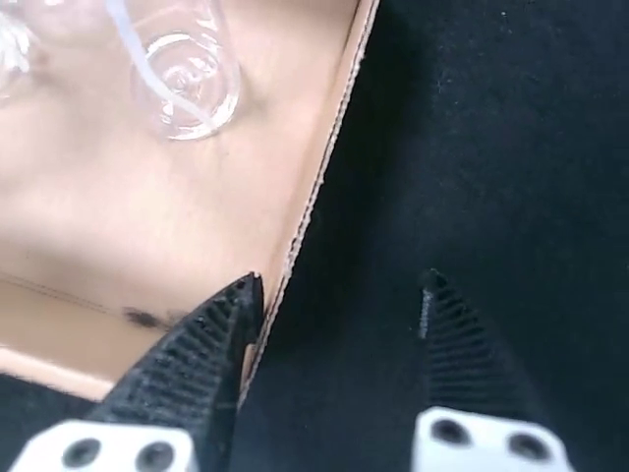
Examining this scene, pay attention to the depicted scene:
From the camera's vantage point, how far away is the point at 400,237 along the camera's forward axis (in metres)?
0.170

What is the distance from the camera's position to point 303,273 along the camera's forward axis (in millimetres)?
169

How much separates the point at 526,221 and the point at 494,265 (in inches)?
0.81

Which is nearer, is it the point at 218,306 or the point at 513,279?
the point at 218,306

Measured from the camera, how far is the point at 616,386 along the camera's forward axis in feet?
0.567

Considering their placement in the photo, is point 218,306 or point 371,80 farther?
point 371,80

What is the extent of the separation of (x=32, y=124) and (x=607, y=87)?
219 mm

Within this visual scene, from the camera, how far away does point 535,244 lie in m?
0.172

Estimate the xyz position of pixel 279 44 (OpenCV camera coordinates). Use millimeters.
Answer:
(-11, -72, 172)

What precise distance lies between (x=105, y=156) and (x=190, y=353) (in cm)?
9.5

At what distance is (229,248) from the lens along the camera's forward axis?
16.2 cm

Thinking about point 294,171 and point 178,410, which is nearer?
point 178,410

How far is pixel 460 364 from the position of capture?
0.095 meters

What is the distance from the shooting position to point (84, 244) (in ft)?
0.531

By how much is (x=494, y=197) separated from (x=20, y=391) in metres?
0.191

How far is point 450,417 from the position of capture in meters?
0.079

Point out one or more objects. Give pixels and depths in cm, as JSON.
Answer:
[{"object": "cardboard box", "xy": [147, 225], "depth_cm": 16.3}]

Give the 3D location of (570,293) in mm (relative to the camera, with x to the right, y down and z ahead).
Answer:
(101, 24, 172)
